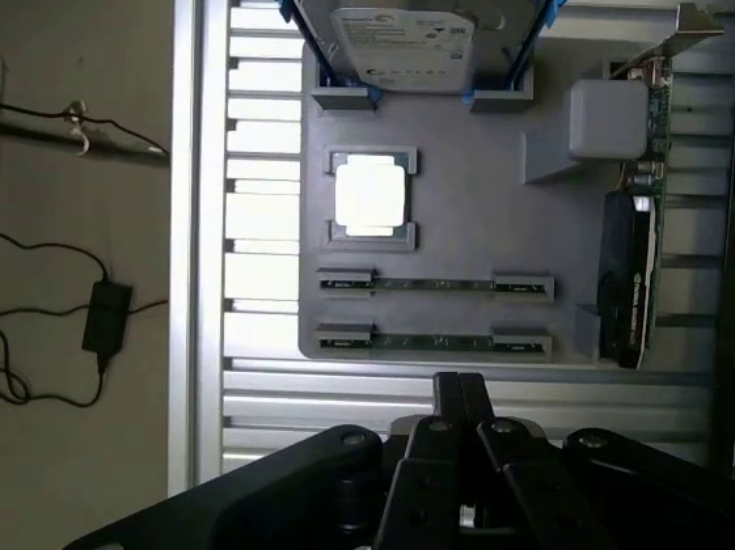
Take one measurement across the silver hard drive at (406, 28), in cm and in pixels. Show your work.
Physical size: about 9.7 cm
Edges: (311, 30), (530, 27)
Apparent size = sqrt((530 - 311)^2 + (30 - 27)^2) = 219 px
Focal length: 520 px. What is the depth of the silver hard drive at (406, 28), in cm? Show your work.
Distance = focal length * physical size / apparent size = 520 * 9.7 / 219 = 23.0 cm
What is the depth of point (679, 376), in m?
0.335
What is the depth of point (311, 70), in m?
0.331
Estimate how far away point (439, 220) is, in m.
0.330
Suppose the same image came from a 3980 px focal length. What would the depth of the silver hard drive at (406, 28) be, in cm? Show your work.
Distance = focal length * physical size / apparent size = 3980 * 9.7 / 219 = 176.3 cm
